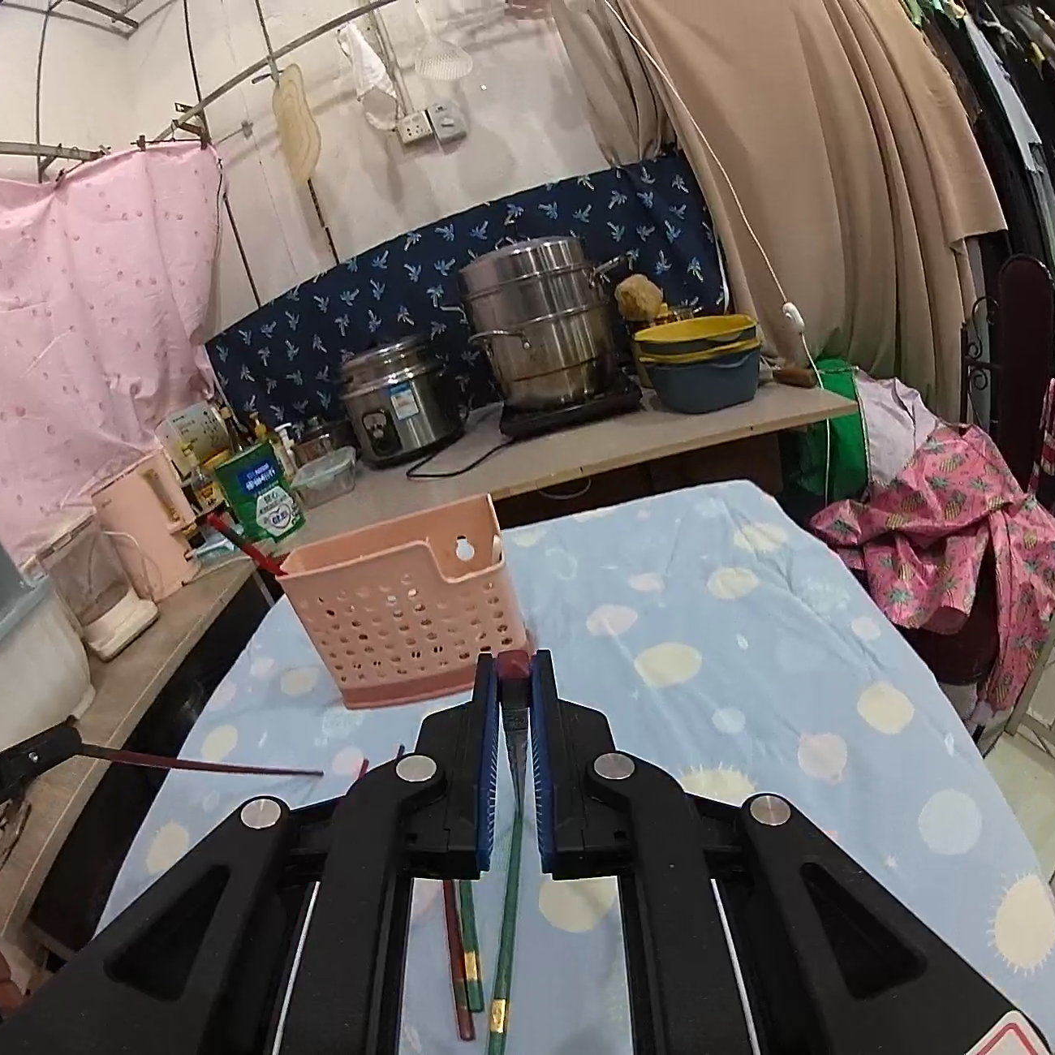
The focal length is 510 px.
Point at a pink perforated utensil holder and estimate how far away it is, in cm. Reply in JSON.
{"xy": [398, 602], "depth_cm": 38.5}
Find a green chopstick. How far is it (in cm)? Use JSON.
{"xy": [474, 975], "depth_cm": 19.9}
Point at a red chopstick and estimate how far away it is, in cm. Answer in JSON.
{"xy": [447, 888], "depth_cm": 25.7}
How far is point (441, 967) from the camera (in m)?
0.21
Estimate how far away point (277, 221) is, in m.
1.13
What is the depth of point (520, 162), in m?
1.08
